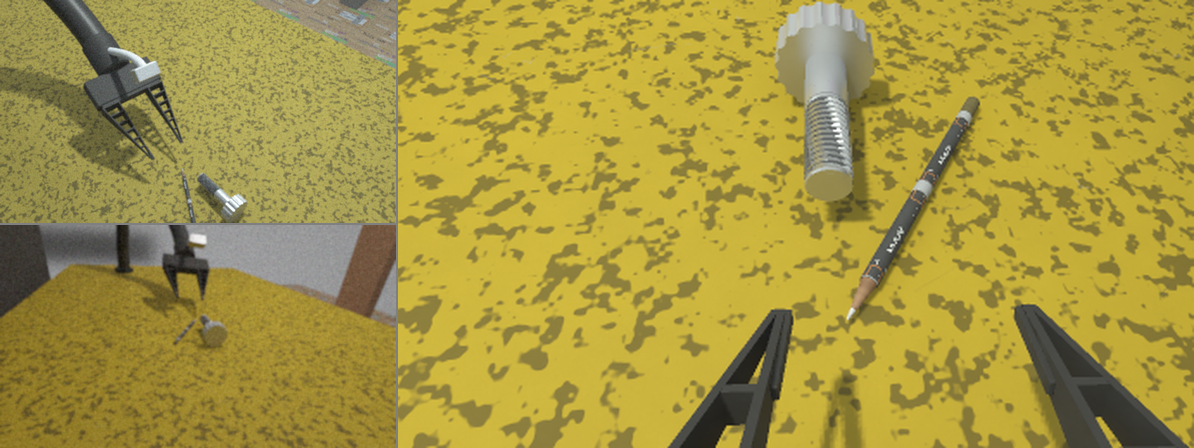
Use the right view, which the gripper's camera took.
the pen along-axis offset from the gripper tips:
8.6 centimeters
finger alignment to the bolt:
left: 2.7 centimeters; up: 4.1 centimeters
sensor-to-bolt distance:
23.3 centimeters
